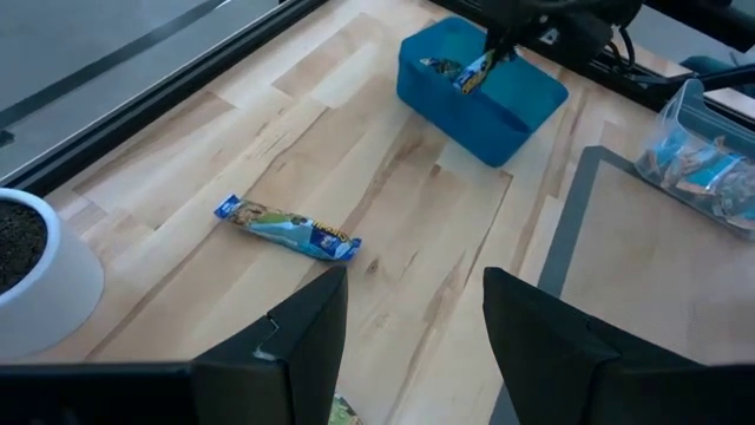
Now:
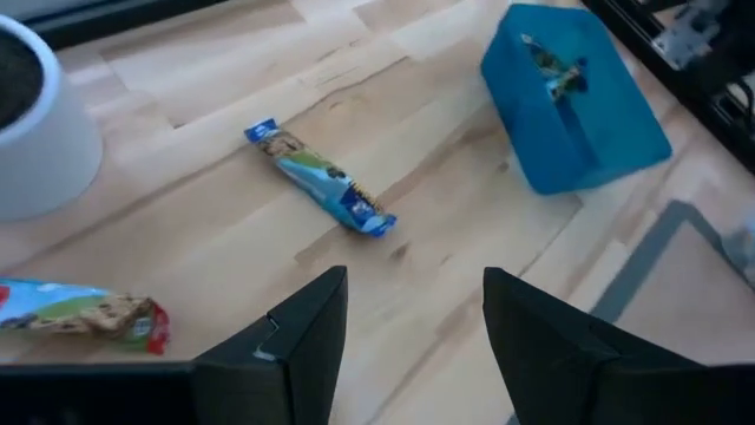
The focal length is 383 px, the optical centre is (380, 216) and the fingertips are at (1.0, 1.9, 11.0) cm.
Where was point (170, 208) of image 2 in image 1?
[172, 295]
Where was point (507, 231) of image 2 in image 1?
[457, 218]
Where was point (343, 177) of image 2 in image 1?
[306, 221]
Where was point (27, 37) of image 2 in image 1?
[23, 197]
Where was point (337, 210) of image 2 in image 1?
[310, 250]
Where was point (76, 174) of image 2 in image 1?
[86, 294]
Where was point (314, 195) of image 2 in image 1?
[287, 244]
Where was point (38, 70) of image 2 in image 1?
[39, 219]
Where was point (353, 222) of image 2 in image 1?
[326, 254]
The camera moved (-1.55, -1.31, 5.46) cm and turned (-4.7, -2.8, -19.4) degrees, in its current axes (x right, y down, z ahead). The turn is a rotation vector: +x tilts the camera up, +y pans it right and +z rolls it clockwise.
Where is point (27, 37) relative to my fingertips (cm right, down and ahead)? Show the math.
Same point in image 1: (23, 197)
Lens distortion: small
Corrected for the turn = (23, 197) rotated by (4.7, 2.8, 19.4) degrees = (80, 55)
Shift in x = 80 - 27 = 53 px
Pixels from centre = 80 - 380 = -300 px
Depth = (focal length · move right - pixels from centre · move ahead) / shift = (383 · (-1.55) - (-300) · 5.46) / 53 = (-593.65 - (-1638)) / 53 = 1044.35 / 53 = 19.7 cm
Right of the camera ≈ -18.3 cm
Down from the camera ≈ -9.3 cm
Offset = (right, down, depth) - fingertips = (-18.3, -9.3, 19.7) - (1.0, 1.9, 11.0) = (-19.3, -11.2, 8.7) cm
If I closed now, would that point be between the fingertips? no
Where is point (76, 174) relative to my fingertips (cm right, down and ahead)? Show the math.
Same point in image 1: (86, 294)
Lens distortion: small
Corrected for the turn = (86, 294) rotated by (4.7, 2.8, 19.4) degrees = (112, 166)
Shift in x = 112 - 76 = 36 px
Pixels from centre = 112 - 380 = -268 px
Depth = (focal length · move right - pixels from centre · move ahead) / shift = (383 · (-1.55) - (-268) · 5.46) / 36 = (-593.65 - (-1463.28)) / 36 = 869.63 / 36 = 24.2 cm
Right of the camera ≈ -19.5 cm
Down from the camera ≈ -2.7 cm
Offset = (right, down, depth) - fingertips = (-19.5, -2.7, 24.2) - (1.0, 1.9, 11.0) = (-20.5, -4.6, 13.2) cm
If I closed now, would that point be between the fingertips? no
